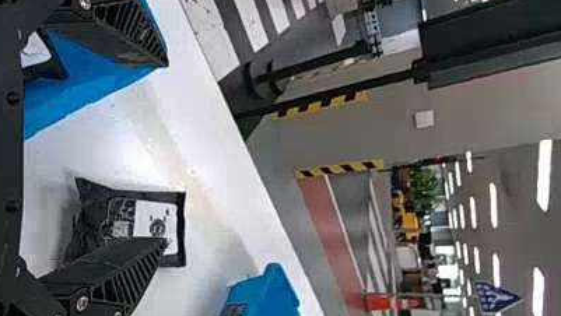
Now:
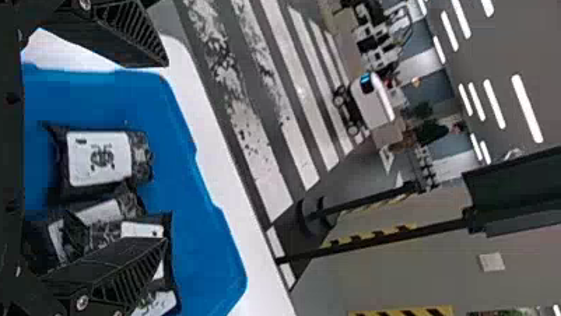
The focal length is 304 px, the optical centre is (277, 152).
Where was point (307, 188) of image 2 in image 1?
[255, 49]
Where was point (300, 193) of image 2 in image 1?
[247, 55]
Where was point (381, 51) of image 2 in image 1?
out of view
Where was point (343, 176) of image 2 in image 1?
[294, 42]
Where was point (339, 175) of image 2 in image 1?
[289, 40]
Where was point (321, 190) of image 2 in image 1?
[270, 54]
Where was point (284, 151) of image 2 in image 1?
[229, 5]
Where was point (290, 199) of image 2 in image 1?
[236, 60]
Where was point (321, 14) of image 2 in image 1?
out of view
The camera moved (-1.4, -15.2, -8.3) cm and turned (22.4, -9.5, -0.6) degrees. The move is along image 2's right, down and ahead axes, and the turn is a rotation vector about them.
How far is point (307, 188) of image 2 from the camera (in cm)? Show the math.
Match in image 1: (255, 49)
Lens distortion: small
Without the rotation = (255, 49) rotated by (-22.4, 9.5, 0.6) degrees = (306, 172)
Shift in y = 172 - 188 = -16 px
Pixels from centre = 172 - 152 = 20 px
Depth = (focal length · move down - pixels from centre · move ahead) / shift = (304 · (-15.2) - 20 · (-8.3)) / (-16) = (-4620.8 - (-166)) / (-16) = -4454.8 / (-16) = 278.4 cm
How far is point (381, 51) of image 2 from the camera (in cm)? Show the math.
Match in image 1: out of view, so can't triangulate
Depth ≈ 878.1 cm
